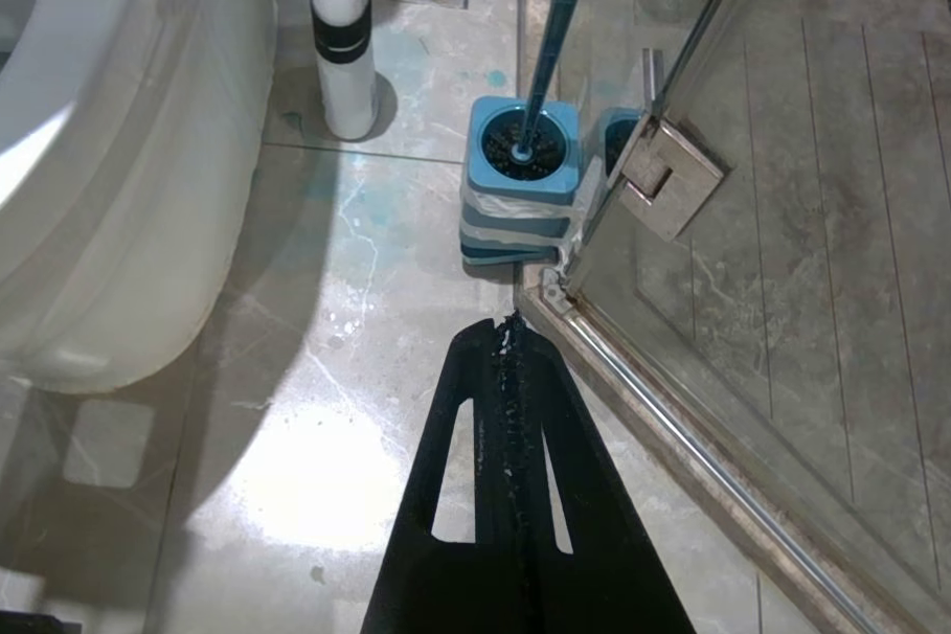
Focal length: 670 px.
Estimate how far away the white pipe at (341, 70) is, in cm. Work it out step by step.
Physical size ≈ 5.9 cm
Edges: (318, 72), (374, 68)
Size in pixels = √((374 − 318)² + (72 − 68)²) = 56 px
Distance from the camera = focal length × physical size / size in pixels = 670 × 5.9 / 56 = 70.6 cm
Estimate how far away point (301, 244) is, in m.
0.76
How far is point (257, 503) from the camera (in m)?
0.67
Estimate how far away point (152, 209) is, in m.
0.46
